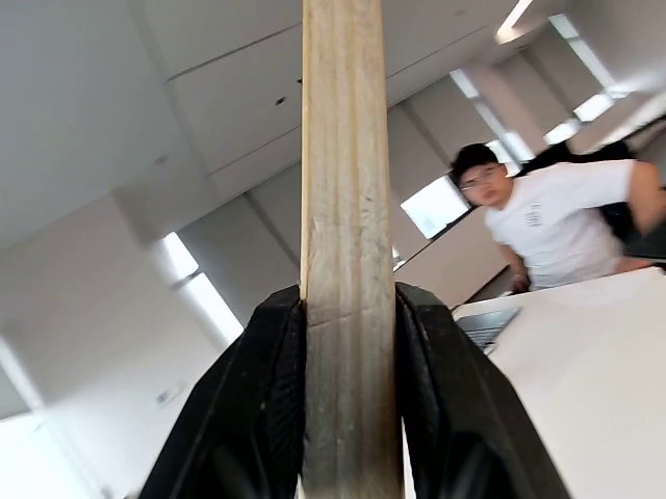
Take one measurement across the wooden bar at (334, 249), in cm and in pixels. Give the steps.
Actual size ≈ 2.4 cm
Edges: (301, 249), (390, 249)
Size in pixels = 390 - 301 = 89 px
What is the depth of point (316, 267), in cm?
8.2
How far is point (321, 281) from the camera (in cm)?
8.1
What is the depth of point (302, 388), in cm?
7.4
